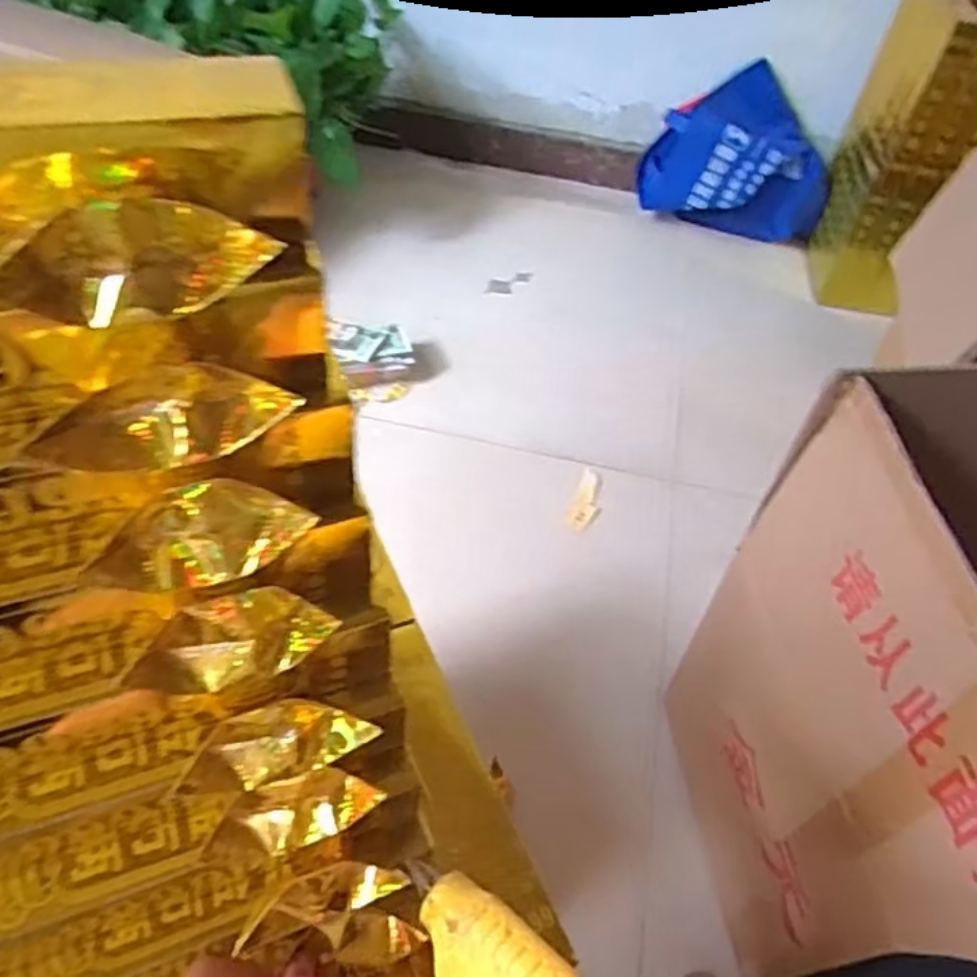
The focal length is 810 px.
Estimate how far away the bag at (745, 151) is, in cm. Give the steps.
Edge pixels: (635, 174), (828, 173)
Real size: about 35.6 cm
Size in pixels = sqrt((828 - 635)^2 + (174 - 173)^2) = 193 px
Distance from the camera = focal length * real size / size in pixels = 810 * 35.6 / 193 = 149.4 cm
